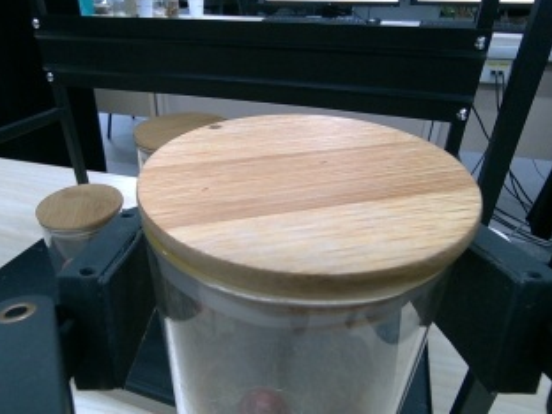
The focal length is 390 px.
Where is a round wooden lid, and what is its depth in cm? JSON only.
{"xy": [306, 207], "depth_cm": 6.3}
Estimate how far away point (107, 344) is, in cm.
6.9
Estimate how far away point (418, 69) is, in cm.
28.4
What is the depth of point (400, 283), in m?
0.053
